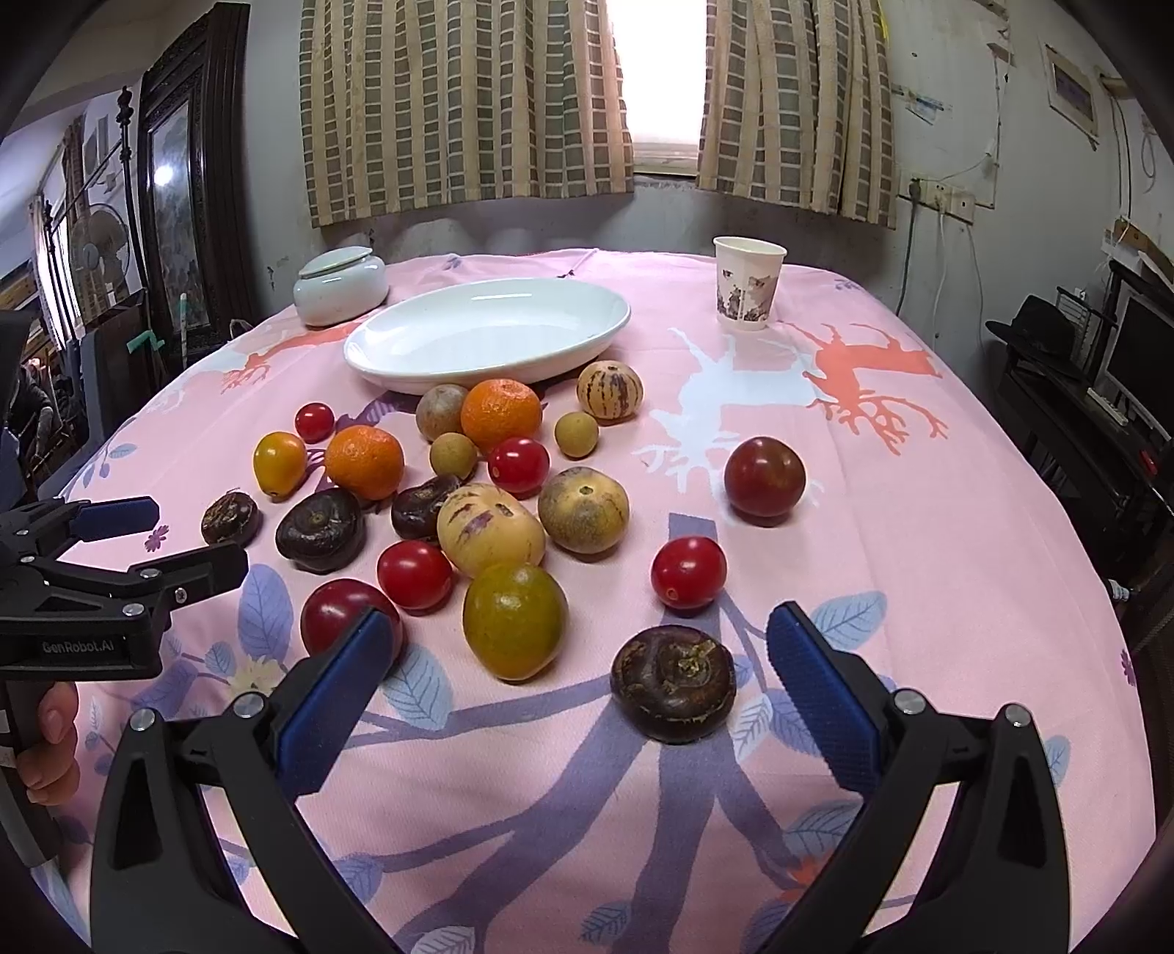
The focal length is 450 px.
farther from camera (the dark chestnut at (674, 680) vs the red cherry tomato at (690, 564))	red cherry tomato
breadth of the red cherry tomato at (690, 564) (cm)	3.0
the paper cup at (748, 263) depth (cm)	35.8
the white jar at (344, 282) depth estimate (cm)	47.9
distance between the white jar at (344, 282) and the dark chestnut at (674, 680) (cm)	57.3
